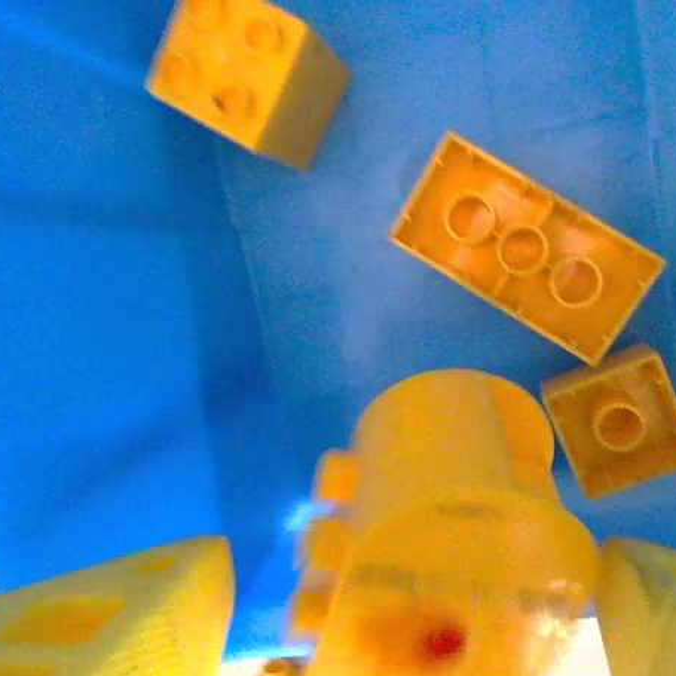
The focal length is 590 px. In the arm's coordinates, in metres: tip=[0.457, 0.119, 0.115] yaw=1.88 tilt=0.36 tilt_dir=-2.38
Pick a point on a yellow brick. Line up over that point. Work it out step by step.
Yellow brick: at (241, 66)
Going straight down, the gripper lands at: (417, 565)
Error right in the image ≈ -0.050 m
Error up in the image ≈ 0.096 m
Image right, in the arm's axes = (cos(yaw), sin(yaw)) = (cos(1.88), sin(1.88)) = (-0.304, 0.953)
Image up, in the arm's axes = (-sin(yaw), cos(yaw)) = (-0.953, -0.304)
Move = error right * image right + error up * image up = -0.050 * (-0.304, 0.953) + 0.096 * (-0.953, -0.304) = (-0.076, -0.077) m
Target = tip + move = (0.457, 0.119) + (-0.076, -0.077) = (0.381, 0.042) m
Distance to move = sqrt((-0.076)^2 + (-0.077)^2) = 0.108 m
Lined up before moving (within 0.02 m)? 0.108 >= 0.02, so no
